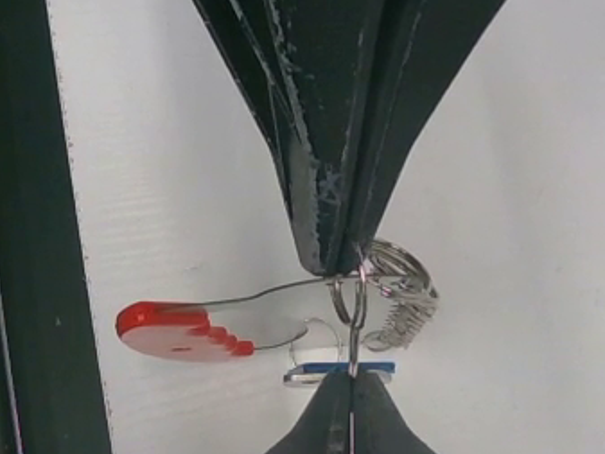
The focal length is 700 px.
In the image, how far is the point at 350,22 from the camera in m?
0.107

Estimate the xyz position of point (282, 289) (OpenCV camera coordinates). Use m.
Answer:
(-0.008, 0.027, 0.304)

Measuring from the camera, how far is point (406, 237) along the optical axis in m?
0.317

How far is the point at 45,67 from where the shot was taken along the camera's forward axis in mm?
321

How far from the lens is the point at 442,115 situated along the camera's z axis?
1.108ft

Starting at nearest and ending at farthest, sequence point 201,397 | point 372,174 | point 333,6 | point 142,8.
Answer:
point 333,6, point 372,174, point 201,397, point 142,8

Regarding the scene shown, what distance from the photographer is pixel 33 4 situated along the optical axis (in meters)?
0.330

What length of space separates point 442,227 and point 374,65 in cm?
21.0

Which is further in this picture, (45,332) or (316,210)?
(45,332)

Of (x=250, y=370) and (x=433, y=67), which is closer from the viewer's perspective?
(x=433, y=67)

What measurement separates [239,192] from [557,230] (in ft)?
0.493

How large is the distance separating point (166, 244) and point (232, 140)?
2.19 inches

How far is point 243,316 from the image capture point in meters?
0.298

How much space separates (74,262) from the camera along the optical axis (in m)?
0.299

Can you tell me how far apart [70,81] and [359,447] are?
10.36 inches

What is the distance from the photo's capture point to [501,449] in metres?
0.295

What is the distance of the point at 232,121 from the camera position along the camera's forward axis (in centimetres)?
32.3

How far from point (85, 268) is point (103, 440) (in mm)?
71

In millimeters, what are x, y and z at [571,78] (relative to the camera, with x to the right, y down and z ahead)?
(136, -75, 353)

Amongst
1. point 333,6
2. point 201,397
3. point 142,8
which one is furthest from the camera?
point 142,8

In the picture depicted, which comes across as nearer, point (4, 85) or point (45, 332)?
point (45, 332)

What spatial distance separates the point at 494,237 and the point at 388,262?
15.6 centimetres

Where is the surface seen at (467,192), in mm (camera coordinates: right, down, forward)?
(78, -16, 328)
